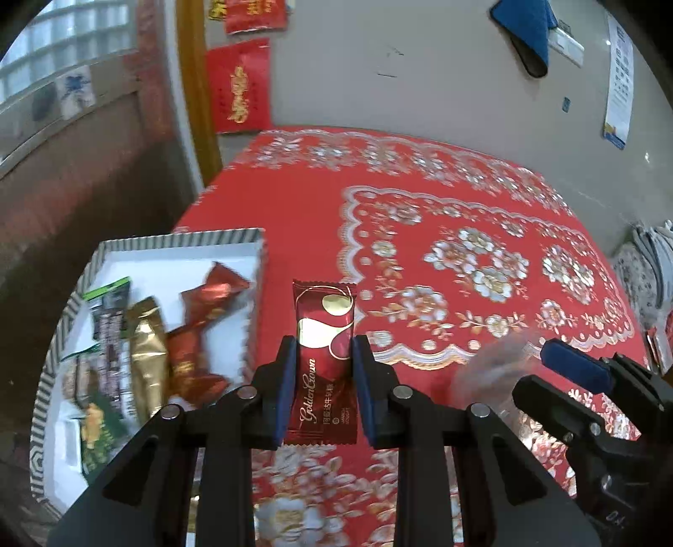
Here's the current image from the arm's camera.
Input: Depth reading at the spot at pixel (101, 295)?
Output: 7.7 inches or so.
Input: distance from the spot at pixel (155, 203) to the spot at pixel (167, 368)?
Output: My estimate is 20.5 inches.
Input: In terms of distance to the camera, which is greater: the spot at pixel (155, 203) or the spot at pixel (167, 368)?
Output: Farther: the spot at pixel (155, 203)
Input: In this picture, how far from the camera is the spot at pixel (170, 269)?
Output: Its depth is about 10.2 inches.
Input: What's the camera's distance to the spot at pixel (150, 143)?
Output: Roughly 17.2 inches from the viewpoint.
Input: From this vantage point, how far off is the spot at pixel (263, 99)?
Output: 21.0 inches, roughly.
